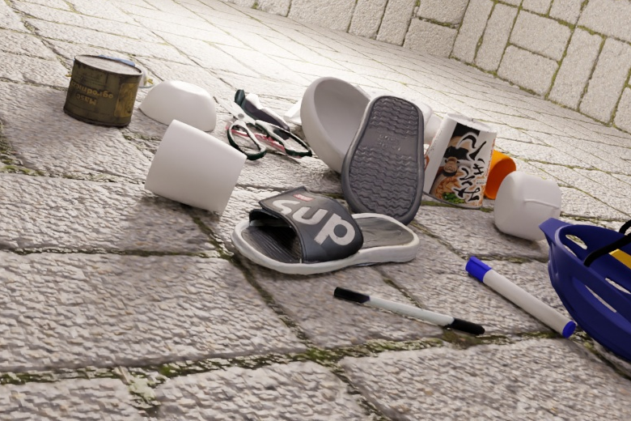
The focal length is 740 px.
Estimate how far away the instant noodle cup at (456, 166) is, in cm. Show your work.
Opposite edges: (465, 116), (447, 202)
Actual size: about 14.1 cm
Size in pixels = sqrt((465 - 447)^2 + (202 - 116)^2) = 88 px
Depth = focal length * actual size / size in pixels = 740 * 14.1 / 88 = 118.6 cm
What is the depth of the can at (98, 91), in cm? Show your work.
Opposite edges: (69, 83), (135, 99)
Actual size: about 9.2 cm
Size in pixels = sqrt((135 - 69)^2 + (99 - 83)^2) = 68 px
Depth = focal length * actual size / size in pixels = 740 * 9.2 / 68 = 100.1 cm
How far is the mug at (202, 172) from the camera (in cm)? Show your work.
Opposite edges: (155, 152), (234, 187)
Actual size: about 9.5 cm
Size in pixels = sqrt((234 - 155)^2 + (187 - 152)^2) = 86 px
Depth = focal length * actual size / size in pixels = 740 * 9.5 / 86 = 81.7 cm
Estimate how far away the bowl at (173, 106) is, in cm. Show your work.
Opposite edges: (139, 105), (216, 119)
Actual size: about 11.9 cm
Size in pixels = sqrt((216 - 139)^2 + (119 - 105)^2) = 78 px
Depth = focal length * actual size / size in pixels = 740 * 11.9 / 78 = 112.9 cm
